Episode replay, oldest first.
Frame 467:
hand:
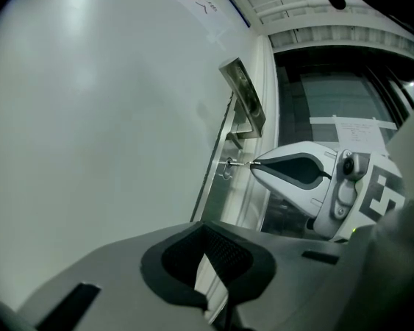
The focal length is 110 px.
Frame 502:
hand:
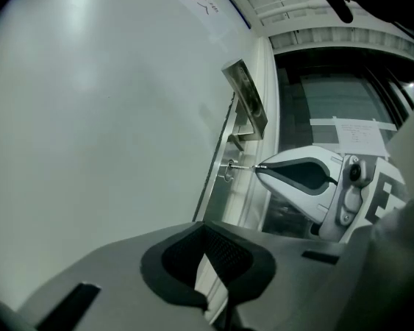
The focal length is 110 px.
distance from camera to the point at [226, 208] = 19.6 centimetres
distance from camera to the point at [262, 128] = 16.1 centimetres
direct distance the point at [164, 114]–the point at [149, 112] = 1.7 centimetres
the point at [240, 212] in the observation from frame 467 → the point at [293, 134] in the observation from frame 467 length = 57.5 centimetres
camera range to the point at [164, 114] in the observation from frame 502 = 11.0 centimetres
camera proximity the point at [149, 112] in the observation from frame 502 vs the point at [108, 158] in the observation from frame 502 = the point at [108, 158] in the observation from frame 502
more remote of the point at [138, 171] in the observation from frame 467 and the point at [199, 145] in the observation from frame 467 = the point at [199, 145] in the observation from frame 467
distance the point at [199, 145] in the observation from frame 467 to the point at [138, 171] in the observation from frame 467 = 8.7 centimetres
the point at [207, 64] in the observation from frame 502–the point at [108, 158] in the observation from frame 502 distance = 19.9 centimetres
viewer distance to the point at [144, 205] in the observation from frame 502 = 10.1 centimetres
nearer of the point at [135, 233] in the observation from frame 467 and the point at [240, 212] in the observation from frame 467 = the point at [135, 233] in the observation from frame 467
